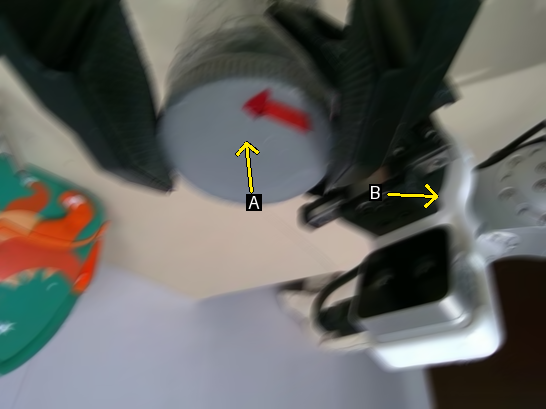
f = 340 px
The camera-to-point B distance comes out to 0.16 m.
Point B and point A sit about 0.11 m from each other.
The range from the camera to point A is 0.09 m.
